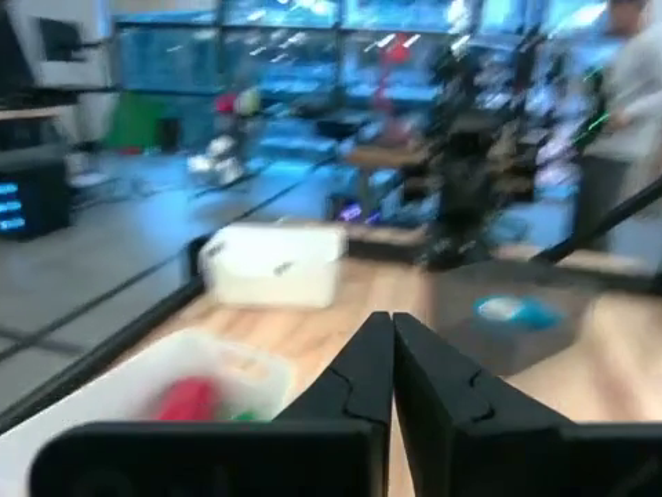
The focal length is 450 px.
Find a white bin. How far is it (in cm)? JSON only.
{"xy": [268, 262], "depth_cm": 74.3}
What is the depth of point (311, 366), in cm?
52.3
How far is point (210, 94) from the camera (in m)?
4.689
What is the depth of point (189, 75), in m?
4.648
